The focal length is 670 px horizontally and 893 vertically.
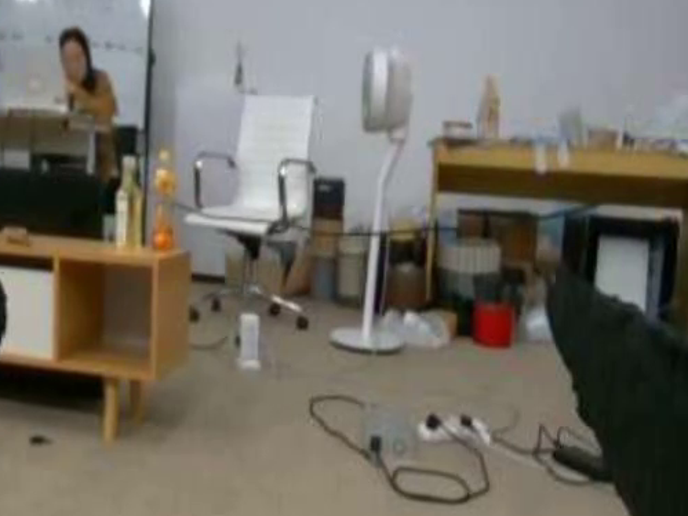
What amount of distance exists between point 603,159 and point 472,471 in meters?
2.169

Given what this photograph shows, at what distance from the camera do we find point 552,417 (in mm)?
2348

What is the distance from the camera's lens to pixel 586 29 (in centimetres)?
448.1

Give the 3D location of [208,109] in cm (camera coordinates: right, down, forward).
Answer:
(-93.8, -77.2, 460.3)

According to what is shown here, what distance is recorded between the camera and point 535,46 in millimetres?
4491

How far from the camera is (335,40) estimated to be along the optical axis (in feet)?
14.969

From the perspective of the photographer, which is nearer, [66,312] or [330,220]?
[66,312]

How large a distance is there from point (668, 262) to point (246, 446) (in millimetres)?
2628

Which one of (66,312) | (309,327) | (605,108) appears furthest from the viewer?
(605,108)

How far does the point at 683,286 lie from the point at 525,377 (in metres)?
1.351

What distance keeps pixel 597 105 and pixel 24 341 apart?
374.4 centimetres

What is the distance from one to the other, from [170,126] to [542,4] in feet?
8.049

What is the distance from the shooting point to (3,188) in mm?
1935

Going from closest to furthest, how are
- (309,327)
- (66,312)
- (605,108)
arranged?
(66,312), (309,327), (605,108)

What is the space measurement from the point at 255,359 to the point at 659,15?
3220 mm

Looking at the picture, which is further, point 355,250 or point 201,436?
point 355,250

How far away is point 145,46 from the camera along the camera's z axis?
4.496 m

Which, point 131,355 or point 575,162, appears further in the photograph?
point 575,162

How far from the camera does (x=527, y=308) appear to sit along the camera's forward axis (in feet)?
12.030

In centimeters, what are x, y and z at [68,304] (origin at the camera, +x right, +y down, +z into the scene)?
(-75.0, 9.1, 173.9)

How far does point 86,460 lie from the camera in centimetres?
157.0

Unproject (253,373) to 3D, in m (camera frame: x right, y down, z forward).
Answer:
(-0.339, 0.316, 2.459)

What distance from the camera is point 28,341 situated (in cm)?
168.5
